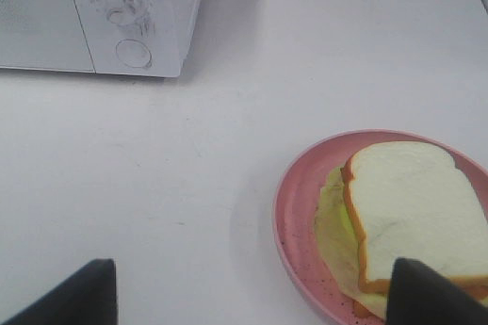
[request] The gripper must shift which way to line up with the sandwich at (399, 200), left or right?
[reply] Right, judging by the image.
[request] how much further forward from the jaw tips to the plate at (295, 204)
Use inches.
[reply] Roughly 11 in ahead of the tips.
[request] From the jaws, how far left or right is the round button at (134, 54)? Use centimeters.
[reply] 12 cm to the left.
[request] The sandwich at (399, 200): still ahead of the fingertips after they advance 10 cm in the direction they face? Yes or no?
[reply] yes
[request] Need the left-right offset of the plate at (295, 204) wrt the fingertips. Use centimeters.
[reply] Looks like 4 cm to the right.
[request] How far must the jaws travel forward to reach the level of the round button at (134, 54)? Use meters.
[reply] Looks like 0.41 m.
